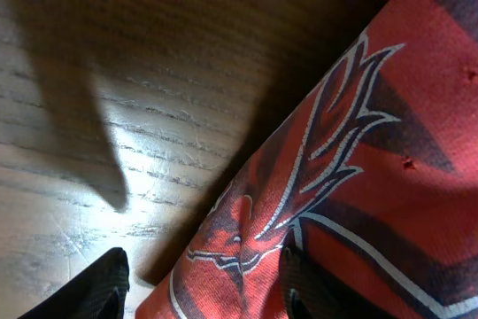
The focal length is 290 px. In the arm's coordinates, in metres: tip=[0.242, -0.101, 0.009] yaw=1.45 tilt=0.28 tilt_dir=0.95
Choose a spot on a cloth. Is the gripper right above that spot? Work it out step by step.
Cloth: at (360, 181)
Spot straight below the gripper: (193, 232)
Gap right in the picture: about 0.041 m
Gap up in the picture: about 0.034 m
Picture right, in the arm's axes = (cos(yaw), sin(yaw)) = (cos(1.45), sin(1.45)) = (0.121, 0.993)
Picture up, in the arm's axes = (-sin(yaw), cos(yaw)) = (-0.993, 0.121)
Move = gap right * picture right + gap up * picture up = 0.041 * (0.121, 0.993) + 0.034 * (-0.993, 0.121) = (-0.029, 0.045) m
New position = tip + move = (0.242, -0.101) + (-0.029, 0.045) = (0.213, -0.056) m
Distance to move = sqrt((-0.029)^2 + 0.045^2) = 0.054 m
Lined up (within 0.02 m)? 0.054 >= 0.02, so no
